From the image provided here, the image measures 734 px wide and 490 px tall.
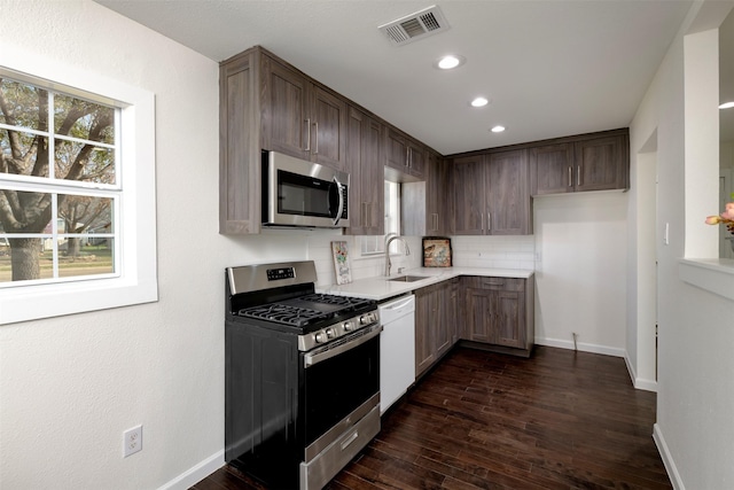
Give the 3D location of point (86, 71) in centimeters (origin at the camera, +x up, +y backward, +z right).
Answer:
(78, -155, -126)

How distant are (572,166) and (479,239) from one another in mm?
1393

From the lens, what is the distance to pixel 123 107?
1714 mm

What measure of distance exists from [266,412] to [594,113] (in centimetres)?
344

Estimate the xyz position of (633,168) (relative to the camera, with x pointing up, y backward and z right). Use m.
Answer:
(0.71, -3.18, 2.46)

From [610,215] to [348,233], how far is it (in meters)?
3.12

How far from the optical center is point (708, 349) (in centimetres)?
144

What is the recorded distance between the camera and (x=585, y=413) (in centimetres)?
260

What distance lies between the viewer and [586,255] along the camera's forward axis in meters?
4.00

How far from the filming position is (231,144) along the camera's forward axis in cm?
205

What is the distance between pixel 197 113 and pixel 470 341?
11.8ft

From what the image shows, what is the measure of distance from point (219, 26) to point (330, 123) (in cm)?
91

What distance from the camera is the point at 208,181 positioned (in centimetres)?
205

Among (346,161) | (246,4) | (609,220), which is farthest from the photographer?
(609,220)

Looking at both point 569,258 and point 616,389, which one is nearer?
point 616,389

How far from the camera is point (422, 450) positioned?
2180 mm

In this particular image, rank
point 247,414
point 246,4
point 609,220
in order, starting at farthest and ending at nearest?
point 609,220 → point 247,414 → point 246,4

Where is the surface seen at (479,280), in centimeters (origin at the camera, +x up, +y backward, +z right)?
(-41, -399, 131)

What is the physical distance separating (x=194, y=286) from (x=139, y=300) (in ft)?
0.98

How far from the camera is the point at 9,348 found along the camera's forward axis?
1.34m

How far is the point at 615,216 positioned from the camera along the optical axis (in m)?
3.84

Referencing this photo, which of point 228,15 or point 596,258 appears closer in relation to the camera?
point 228,15

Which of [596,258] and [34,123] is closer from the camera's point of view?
[34,123]
